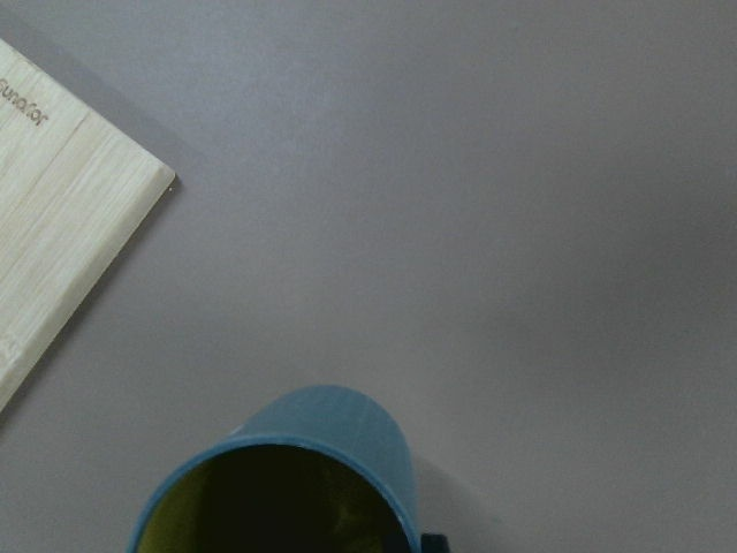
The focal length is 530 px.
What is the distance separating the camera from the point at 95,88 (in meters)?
0.346

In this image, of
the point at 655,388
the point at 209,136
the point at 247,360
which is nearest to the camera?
the point at 655,388

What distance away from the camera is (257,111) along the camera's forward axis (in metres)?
0.330

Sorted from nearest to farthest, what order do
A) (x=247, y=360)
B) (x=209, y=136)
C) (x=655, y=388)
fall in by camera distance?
(x=655, y=388), (x=247, y=360), (x=209, y=136)

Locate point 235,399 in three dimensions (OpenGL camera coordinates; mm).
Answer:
(-78, -72, -310)

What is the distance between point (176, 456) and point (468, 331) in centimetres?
18.4

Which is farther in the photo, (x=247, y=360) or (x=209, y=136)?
(x=209, y=136)

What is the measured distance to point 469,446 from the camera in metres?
0.289

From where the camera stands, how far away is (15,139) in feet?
1.089

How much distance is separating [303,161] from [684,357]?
0.238 m

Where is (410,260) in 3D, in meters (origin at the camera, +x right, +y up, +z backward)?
(0.023, 0.008, -0.306)

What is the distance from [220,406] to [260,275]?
3.13 inches

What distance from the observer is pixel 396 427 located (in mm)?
292

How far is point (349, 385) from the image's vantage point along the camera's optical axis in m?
0.302

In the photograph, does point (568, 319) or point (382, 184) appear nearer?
point (568, 319)

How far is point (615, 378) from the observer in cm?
28.2

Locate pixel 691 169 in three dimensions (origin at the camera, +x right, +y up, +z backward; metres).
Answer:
(0.175, 0.057, -0.290)

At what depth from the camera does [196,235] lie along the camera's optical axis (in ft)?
1.069

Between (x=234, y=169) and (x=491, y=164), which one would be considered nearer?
(x=491, y=164)

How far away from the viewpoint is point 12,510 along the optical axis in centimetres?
32.1

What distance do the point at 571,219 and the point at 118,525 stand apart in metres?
0.315

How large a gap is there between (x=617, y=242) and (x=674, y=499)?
0.444ft

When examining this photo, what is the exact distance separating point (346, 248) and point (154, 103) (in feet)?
0.516
